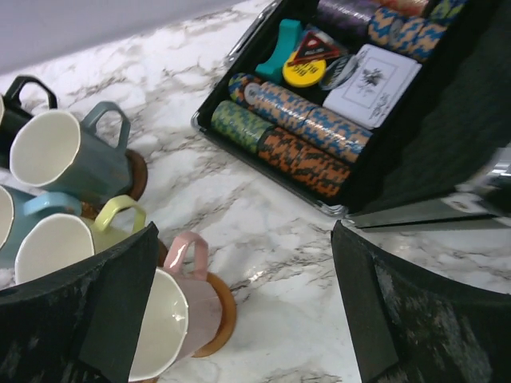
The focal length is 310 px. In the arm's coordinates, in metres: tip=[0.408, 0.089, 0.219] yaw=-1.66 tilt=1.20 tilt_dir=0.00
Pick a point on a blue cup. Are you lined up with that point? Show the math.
Blue cup: pixel (59, 155)
Spot straight below the gripper: (296, 268)
Offset right in the picture ≈ -0.234 m
Offset up in the picture ≈ 0.117 m
Picture right, in the arm's axes = (cos(yaw), sin(yaw)) = (cos(-1.66), sin(-1.66)) = (-0.089, -0.996)
Picture up, in the arm's axes = (-sin(yaw), cos(yaw)) = (0.996, -0.089)
Move = offset right × picture right + offset up × picture up = -0.234 × (-0.089, -0.996) + 0.117 × (0.996, -0.089) = (0.137, 0.223) m
Goal = tip + move = (0.408, 0.089) + (0.137, 0.223) = (0.545, 0.312) m
Distance to move = √(0.137² + 0.223²) = 0.262 m
Lined up (within 0.02 m)? 0.262 ≥ 0.02, so no
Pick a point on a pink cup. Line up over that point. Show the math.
Pink cup: pixel (188, 298)
Spot straight below the gripper: (296, 268)
Offset right in the picture ≈ -0.072 m
Offset up in the picture ≈ -0.030 m
Picture right, in the arm's axes = (cos(yaw), sin(yaw)) = (cos(-1.66), sin(-1.66)) = (-0.089, -0.996)
Picture up, in the arm's axes = (-sin(yaw), cos(yaw)) = (0.996, -0.089)
Move = offset right × picture right + offset up × picture up = -0.072 × (-0.089, -0.996) + (-0.030) × (0.996, -0.089) = (-0.023, 0.074) m
Goal = tip + move = (0.408, 0.089) + (-0.023, 0.074) = (0.385, 0.163) m
Distance to move = √((-0.023)² + 0.074²) = 0.077 m
Lined up to begin with (within 0.02 m)? 0.077 ≥ 0.02, so no
